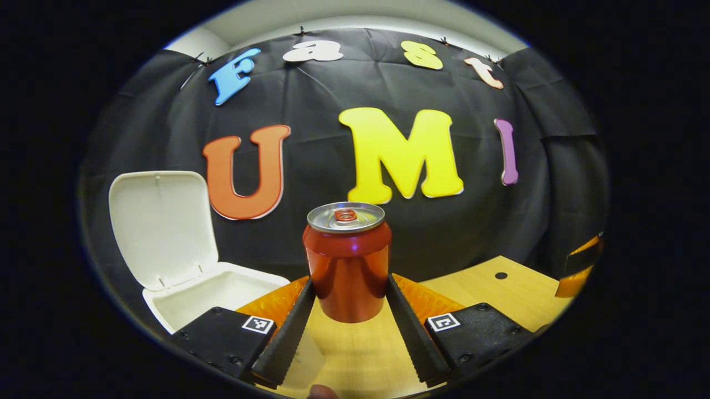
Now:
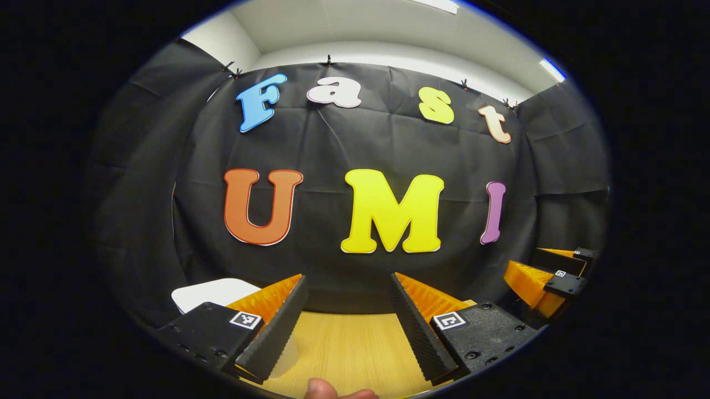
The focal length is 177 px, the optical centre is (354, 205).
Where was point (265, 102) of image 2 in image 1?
[239, 73]
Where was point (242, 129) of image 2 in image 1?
[217, 103]
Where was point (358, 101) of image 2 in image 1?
[340, 54]
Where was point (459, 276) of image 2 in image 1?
[487, 225]
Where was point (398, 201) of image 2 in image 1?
[406, 137]
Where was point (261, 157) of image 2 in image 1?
[241, 123]
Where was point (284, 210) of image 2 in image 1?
[274, 170]
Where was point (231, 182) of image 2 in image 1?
[211, 155]
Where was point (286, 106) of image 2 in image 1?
[262, 72]
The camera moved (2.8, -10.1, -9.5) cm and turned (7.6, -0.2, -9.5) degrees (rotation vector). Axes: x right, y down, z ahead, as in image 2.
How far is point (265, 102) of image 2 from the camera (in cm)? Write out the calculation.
Same point in image 1: (239, 73)
Lens distortion: too large to triangulate
Depth ≈ 55.8 cm
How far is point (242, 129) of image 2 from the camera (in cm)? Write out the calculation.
Same point in image 1: (217, 103)
Lens distortion: too large to triangulate
Depth ≈ 54.7 cm
